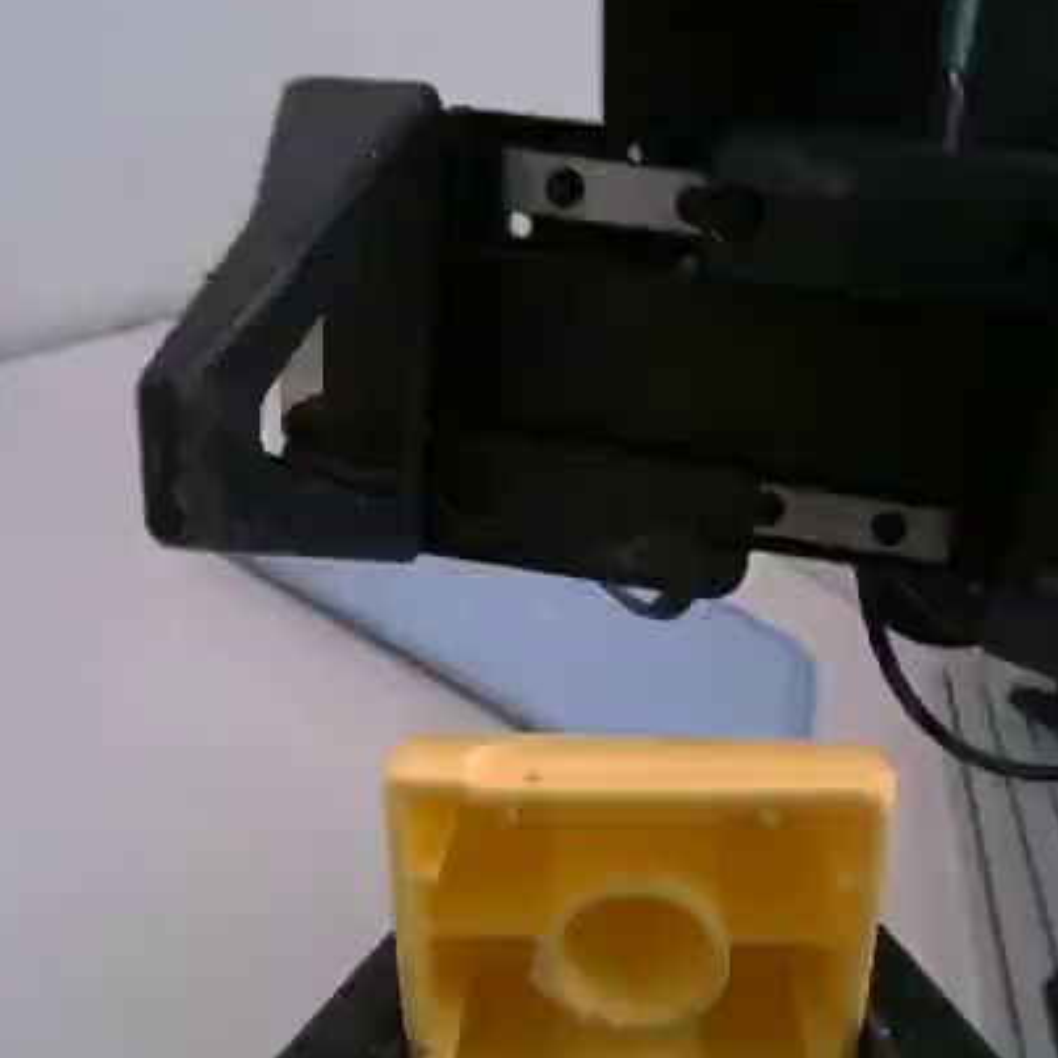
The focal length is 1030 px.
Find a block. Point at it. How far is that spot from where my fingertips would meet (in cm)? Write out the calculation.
Where the fingertips would meet: pixel (634, 959), depth ≈ 9.5 cm
Block: pixel (639, 985), depth ≈ 7.2 cm
Forward = object depth - fingertip depth = 7.2 - 9.5 = -2.3 cm
Right of the fingertips ≈ 0.0 cm
Down from the fingertips ≈ -0.7 cm
Total distance = √(forward² + right² + down²) = √((-2.3)² + 0.0² + (-0.7)²) = 2.4 cm
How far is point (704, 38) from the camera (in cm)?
15.1
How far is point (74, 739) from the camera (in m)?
0.41
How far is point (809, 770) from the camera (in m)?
0.07
